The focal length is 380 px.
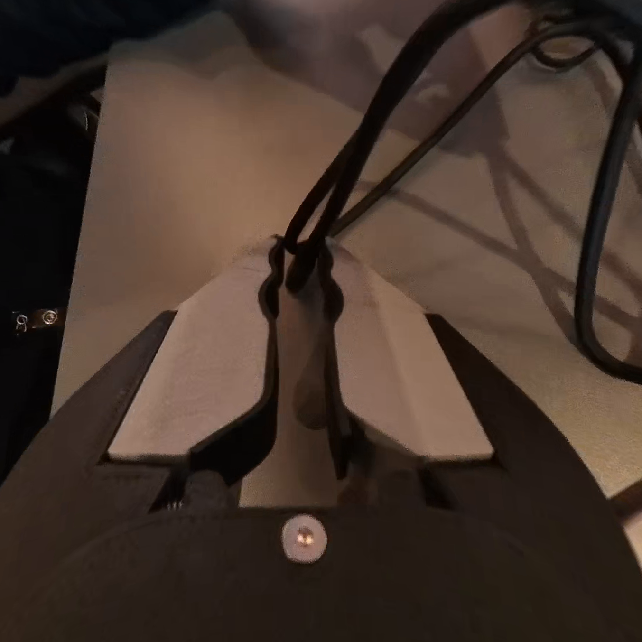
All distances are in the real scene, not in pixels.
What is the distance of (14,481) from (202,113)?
18.7 centimetres

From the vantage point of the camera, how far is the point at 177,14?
7.85 inches

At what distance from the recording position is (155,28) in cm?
20.4

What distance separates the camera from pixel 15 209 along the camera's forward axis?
26.4 cm

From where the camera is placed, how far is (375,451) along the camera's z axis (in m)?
0.072

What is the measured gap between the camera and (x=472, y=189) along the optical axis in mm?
145

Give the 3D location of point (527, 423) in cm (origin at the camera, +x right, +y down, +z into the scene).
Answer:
(3.7, 1.8, 7.4)

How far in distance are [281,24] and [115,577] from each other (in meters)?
0.231

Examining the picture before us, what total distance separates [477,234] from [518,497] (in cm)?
10.3

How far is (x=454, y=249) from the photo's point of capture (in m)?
0.144

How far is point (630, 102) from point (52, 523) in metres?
0.150

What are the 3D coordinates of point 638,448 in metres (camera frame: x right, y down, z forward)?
(0.092, 0.035, 0.122)

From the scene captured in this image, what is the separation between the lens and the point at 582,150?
0.136m

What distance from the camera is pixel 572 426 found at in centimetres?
12.7

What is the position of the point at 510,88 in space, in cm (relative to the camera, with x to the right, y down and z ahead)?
(7.6, -9.4, 14.6)

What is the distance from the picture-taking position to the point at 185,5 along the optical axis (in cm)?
19.3
